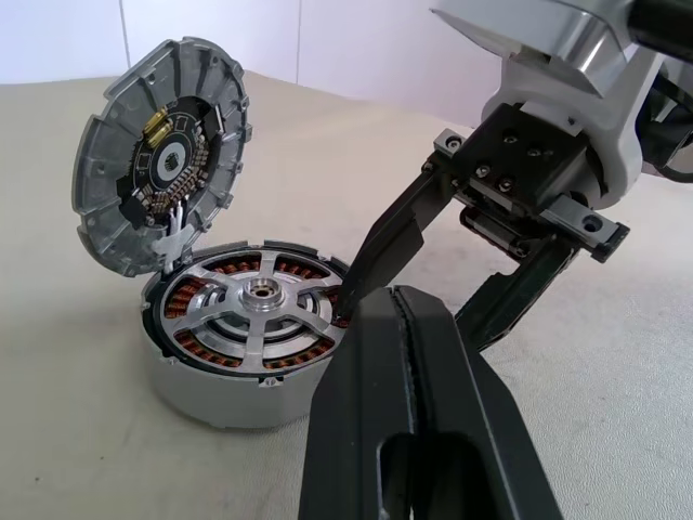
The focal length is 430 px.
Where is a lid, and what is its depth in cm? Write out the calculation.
Pixel: (157, 163)
Opposite edges: (121, 274), (199, 39)
Size in pixels = sqrt((199 - 121)^2 + (274 - 39)^2) = 248 px
Real size: about 8.4 cm
Depth = focal length * real size / size in pixels = 430 * 8.4 / 248 = 14.6 cm
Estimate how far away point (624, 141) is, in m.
0.135
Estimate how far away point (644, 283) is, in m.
0.287
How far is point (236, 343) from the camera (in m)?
0.157
